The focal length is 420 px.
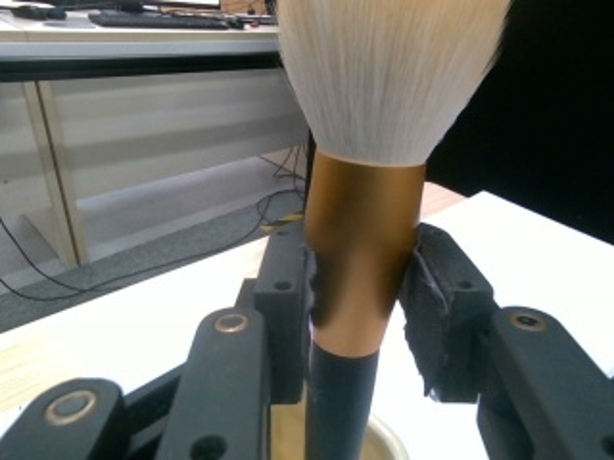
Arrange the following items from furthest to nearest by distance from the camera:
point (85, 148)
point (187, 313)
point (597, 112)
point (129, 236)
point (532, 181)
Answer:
point (129, 236) > point (85, 148) > point (532, 181) > point (597, 112) > point (187, 313)

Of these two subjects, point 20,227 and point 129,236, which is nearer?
point 20,227

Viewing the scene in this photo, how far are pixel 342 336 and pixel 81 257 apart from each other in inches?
60.00

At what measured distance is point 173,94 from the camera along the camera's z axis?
4.589ft

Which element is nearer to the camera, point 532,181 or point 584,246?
point 584,246

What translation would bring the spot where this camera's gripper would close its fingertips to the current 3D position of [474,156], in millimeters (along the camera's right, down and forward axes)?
(451, -211, 1020)

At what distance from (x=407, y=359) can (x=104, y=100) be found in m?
1.255

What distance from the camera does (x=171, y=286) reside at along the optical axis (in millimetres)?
402

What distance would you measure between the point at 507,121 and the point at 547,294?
2.455 ft

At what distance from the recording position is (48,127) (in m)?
1.172

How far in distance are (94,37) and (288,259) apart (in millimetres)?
1279

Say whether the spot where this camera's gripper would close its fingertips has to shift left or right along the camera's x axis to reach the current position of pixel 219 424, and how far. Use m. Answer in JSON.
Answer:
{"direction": "left", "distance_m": 0.023}

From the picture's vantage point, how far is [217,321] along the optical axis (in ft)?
0.230

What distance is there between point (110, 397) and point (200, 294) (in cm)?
34.7

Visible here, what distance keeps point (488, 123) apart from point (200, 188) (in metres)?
1.156

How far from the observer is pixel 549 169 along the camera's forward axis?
3.191 feet

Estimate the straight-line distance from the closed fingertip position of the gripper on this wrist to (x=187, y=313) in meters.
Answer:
0.279

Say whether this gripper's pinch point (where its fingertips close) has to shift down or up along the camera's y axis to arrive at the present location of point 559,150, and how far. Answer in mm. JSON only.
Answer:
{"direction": "up", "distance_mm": 192}

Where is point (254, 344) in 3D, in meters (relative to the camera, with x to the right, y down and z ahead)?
(-0.008, 0.017, 0.064)

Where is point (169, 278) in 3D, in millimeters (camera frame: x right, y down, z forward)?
(-134, 48, 412)

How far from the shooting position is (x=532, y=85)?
0.963m

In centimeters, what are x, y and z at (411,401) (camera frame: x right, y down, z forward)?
(7.3, 12.0, 28.9)

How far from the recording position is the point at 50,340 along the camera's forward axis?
330mm

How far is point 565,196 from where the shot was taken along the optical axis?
0.961m

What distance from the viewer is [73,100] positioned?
1198mm

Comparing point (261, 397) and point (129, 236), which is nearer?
point (261, 397)

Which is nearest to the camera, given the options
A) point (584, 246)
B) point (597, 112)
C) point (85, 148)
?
point (584, 246)
